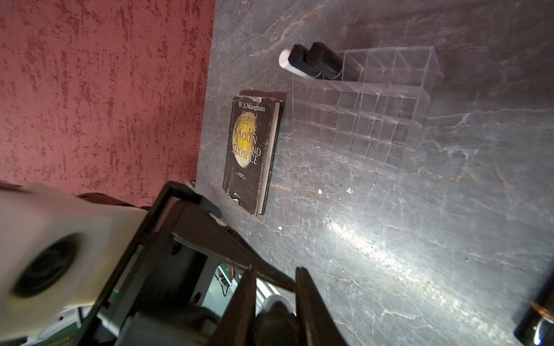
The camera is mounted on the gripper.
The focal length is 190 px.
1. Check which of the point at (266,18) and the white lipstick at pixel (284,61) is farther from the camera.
the point at (266,18)
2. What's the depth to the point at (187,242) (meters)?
0.118 m
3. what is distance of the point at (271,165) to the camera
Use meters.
0.376 m
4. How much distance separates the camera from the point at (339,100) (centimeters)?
27.3 cm
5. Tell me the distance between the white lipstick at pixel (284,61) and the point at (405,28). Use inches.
5.4 in
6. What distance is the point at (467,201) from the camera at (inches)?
7.2 in
